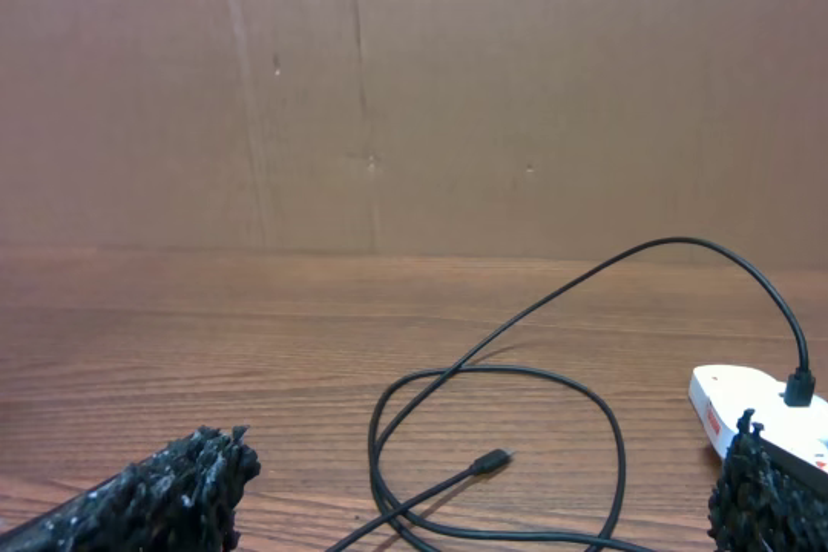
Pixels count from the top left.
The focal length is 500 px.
gap between jaw tips and the black connector at column 801, row 385 (cm)? Return JSON.
Answer:
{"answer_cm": 26.9}
